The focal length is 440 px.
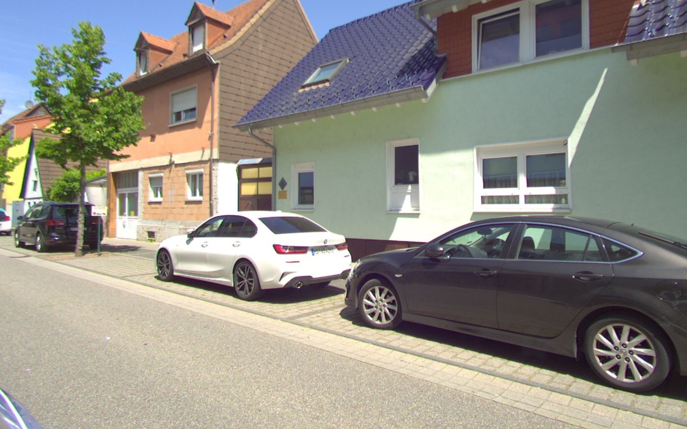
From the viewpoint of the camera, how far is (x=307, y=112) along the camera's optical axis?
1170cm

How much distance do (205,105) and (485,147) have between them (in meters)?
11.5

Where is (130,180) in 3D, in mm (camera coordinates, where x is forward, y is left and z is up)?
(21700, 10329, 1636)

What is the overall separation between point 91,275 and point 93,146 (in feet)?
17.0

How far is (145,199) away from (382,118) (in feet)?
43.5

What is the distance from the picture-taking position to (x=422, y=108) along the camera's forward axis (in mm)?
10487

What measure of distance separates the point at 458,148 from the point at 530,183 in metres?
1.74

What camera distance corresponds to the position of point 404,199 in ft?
36.1

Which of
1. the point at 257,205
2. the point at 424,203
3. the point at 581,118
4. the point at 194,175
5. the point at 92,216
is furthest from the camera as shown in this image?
the point at 194,175

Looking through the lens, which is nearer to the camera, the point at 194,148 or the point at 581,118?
the point at 581,118

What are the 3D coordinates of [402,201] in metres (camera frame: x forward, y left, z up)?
(11.06, -1.51, 0.33)

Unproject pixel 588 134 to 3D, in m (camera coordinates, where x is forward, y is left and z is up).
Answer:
(8.07, -4.65, 1.47)

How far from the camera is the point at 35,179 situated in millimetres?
32083

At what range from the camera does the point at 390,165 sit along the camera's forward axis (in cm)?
1122

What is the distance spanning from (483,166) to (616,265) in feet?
19.9

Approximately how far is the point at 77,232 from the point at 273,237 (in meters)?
11.6

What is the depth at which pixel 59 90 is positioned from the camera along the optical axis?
520 inches

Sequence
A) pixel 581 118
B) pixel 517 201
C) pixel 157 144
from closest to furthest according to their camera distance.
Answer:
1. pixel 581 118
2. pixel 517 201
3. pixel 157 144

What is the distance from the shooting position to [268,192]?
16.0 metres

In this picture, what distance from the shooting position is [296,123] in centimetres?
1241

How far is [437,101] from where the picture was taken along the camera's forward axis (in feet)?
33.5

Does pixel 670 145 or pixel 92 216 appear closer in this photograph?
pixel 670 145

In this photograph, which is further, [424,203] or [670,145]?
[424,203]
